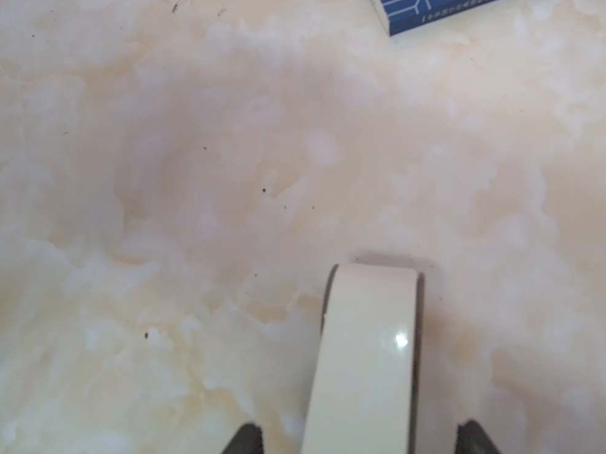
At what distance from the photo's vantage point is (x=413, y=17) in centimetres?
17.2

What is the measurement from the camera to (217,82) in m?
0.190

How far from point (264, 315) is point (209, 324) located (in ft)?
0.062

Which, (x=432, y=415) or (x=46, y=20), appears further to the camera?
(x=46, y=20)

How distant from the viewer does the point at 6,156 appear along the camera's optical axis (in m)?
0.199

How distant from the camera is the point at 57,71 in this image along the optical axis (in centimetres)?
21.6

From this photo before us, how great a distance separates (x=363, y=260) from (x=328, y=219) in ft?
0.066

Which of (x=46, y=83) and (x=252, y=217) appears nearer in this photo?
(x=252, y=217)

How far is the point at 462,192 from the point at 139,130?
138 millimetres

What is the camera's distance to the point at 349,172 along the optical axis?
156mm

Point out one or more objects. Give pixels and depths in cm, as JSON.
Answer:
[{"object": "closed cream stapler", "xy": [368, 326], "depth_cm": 10.2}, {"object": "bench", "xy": [24, 223], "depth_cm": 18.1}]

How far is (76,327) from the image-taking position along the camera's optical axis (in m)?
0.157

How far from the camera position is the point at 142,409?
140mm

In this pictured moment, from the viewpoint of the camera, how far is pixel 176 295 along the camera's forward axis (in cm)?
15.3

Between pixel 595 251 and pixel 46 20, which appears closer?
pixel 595 251

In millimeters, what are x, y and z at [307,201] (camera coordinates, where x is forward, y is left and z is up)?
(156, -3, 9)

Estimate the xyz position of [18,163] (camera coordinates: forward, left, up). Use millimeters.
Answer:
(196, 121, 26)
